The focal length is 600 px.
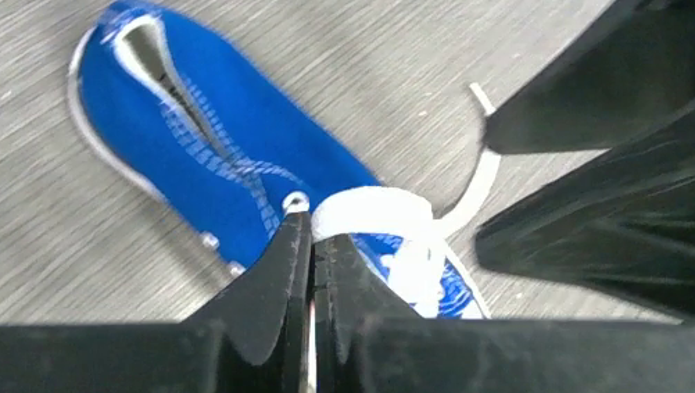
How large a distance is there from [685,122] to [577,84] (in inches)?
2.32

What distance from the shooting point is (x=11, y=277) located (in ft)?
0.761

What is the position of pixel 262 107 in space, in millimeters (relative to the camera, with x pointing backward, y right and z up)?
(-248, -36, 37)

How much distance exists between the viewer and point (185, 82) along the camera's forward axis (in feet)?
0.713

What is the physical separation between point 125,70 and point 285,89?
10.9cm

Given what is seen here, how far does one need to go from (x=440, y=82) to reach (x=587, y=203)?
0.203 meters

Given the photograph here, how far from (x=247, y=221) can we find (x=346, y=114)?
106 millimetres

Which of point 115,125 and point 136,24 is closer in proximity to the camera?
point 136,24

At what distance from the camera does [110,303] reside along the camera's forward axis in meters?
0.249

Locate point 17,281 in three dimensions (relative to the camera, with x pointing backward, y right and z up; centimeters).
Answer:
(-23.3, -13.1, -3.3)

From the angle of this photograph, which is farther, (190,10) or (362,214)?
(190,10)

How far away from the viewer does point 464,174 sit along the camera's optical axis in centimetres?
33.8

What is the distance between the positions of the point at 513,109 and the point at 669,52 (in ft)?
0.149

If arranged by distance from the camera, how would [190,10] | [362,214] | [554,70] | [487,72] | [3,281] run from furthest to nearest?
[487,72], [190,10], [3,281], [554,70], [362,214]

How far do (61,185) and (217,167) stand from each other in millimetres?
78

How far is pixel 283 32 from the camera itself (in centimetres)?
28.9

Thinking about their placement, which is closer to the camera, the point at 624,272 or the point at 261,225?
the point at 624,272

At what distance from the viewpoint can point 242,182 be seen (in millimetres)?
215

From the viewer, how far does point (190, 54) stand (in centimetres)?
22.0

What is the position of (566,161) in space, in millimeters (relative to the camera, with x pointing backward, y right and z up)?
(-376, 135, 22)

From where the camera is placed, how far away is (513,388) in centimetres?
3.3

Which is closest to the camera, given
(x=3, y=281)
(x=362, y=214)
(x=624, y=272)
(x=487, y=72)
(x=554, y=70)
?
(x=362, y=214)

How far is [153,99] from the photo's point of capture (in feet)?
0.650
